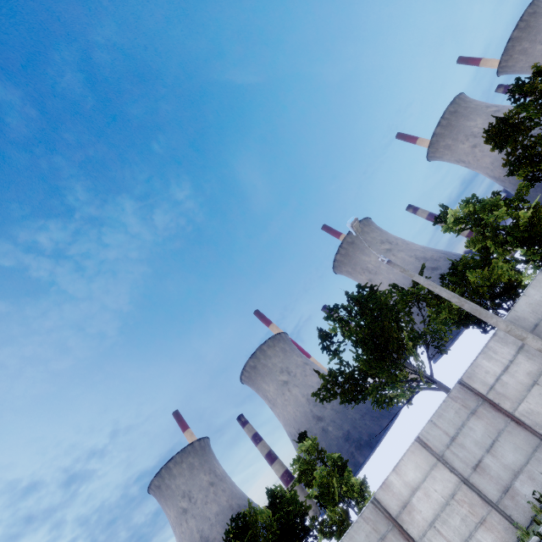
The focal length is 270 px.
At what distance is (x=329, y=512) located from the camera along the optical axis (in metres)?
14.6

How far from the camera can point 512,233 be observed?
1317cm

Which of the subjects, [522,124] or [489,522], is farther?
[522,124]

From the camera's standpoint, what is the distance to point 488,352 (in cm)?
1093

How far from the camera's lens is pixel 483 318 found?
10.3 m

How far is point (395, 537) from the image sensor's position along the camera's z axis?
10008mm

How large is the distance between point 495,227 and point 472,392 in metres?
8.64

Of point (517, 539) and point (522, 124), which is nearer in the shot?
point (517, 539)

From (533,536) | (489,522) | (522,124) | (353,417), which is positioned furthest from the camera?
(353,417)

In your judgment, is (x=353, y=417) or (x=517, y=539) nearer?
(x=517, y=539)

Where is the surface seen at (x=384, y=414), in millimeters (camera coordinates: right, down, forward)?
(31107, 39495, 74562)

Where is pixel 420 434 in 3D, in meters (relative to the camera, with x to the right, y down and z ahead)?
(6.00, 6.54, 10.88)

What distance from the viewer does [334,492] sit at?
1509 cm

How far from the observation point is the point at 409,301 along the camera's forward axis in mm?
15609

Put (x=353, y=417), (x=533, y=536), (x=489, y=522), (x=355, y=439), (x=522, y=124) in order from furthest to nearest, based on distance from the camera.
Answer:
1. (x=353, y=417)
2. (x=355, y=439)
3. (x=522, y=124)
4. (x=489, y=522)
5. (x=533, y=536)

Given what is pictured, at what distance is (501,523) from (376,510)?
13.2 feet

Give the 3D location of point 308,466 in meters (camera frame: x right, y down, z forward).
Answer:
(2.23, 11.57, 16.06)

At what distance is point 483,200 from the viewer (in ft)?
50.3

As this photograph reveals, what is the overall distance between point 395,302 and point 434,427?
26.5ft

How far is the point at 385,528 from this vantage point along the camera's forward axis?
10180mm

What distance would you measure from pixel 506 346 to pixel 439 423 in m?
4.08

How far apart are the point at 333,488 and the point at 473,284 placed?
1447cm

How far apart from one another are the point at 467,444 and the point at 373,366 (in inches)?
165
